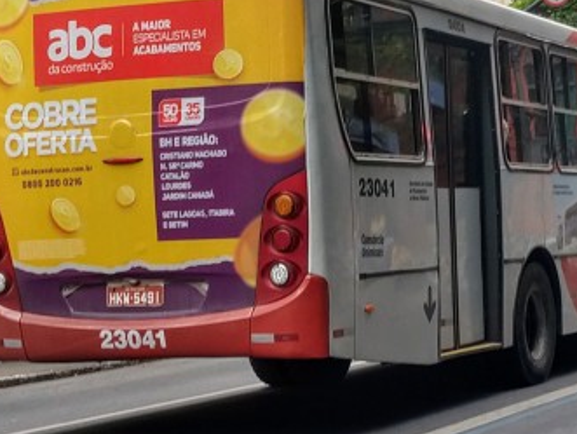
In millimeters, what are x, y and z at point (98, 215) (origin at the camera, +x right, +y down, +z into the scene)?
(-1286, -11, 9054)

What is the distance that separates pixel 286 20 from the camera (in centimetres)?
853

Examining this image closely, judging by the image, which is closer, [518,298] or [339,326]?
[339,326]

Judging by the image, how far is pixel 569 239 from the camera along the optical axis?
12.2 metres

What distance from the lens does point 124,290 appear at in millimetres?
8955

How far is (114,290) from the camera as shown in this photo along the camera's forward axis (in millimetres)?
8991

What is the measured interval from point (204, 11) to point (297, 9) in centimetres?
65

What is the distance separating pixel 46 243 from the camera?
363 inches

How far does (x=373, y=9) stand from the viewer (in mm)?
9285

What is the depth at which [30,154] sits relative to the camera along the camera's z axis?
30.5 feet

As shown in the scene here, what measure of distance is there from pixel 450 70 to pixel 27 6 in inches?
129

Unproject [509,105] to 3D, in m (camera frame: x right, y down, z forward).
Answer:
(1.88, -0.95, 11.13)

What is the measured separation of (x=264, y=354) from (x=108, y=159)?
1.77 metres

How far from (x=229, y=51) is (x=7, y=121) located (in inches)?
70.3

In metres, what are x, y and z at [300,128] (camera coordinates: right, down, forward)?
(0.08, -0.57, 8.47)

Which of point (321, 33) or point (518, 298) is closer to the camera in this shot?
point (321, 33)

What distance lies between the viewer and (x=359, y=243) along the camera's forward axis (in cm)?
884

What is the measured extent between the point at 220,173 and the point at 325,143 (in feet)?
2.37

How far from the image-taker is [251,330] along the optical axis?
27.8ft

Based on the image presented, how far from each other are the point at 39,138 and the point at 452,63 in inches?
130

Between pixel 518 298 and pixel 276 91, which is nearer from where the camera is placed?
pixel 276 91
